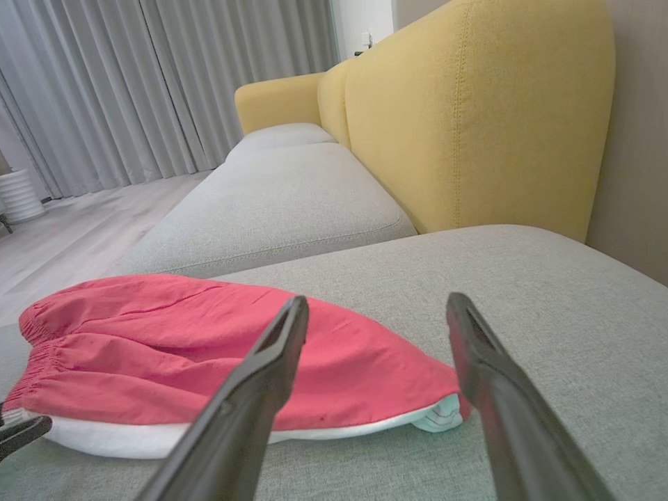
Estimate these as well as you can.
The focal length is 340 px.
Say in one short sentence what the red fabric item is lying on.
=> The red fabric item is lying on the grey sofa seat.
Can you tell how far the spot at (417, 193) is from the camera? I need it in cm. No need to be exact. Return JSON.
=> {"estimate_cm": 71}
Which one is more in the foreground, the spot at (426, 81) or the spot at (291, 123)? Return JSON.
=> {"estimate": "spot at (426, 81)"}
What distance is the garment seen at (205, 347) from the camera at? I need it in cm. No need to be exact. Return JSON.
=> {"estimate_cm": 25}
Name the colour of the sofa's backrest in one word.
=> Yellow
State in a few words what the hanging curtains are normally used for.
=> Covering a window, blocking light
